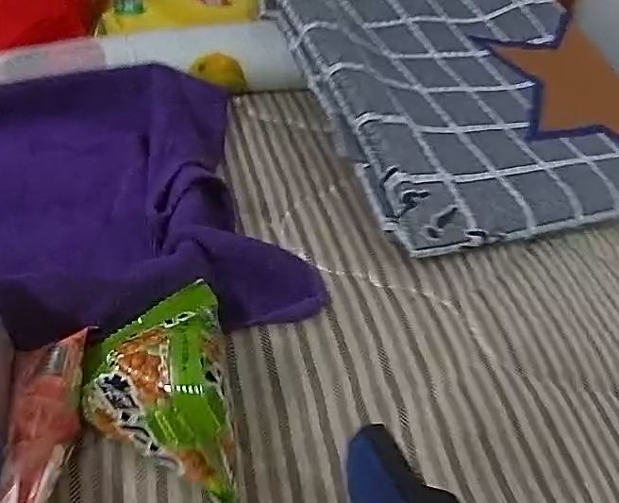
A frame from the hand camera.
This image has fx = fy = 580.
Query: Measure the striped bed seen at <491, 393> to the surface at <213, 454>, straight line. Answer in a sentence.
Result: Measured point to point, the striped bed seen at <491, 393> and the surface at <213, 454> are 0.124 m apart.
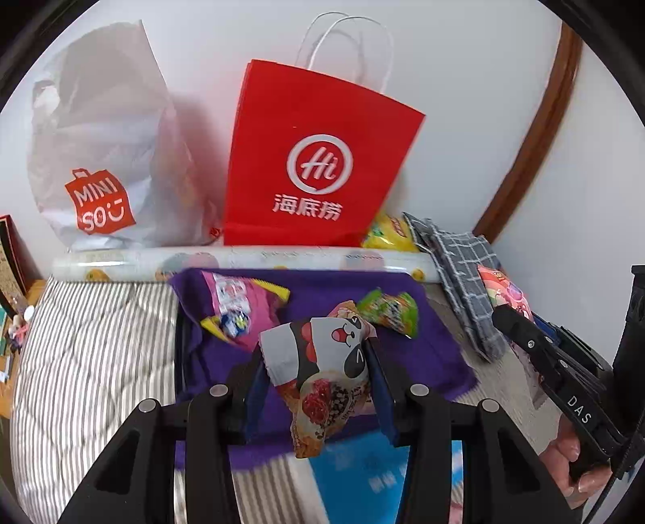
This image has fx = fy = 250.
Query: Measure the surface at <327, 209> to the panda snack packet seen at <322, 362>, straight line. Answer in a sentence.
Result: Measured point to point, the surface at <327, 209> and the panda snack packet seen at <322, 362> are 0.281 m apart.
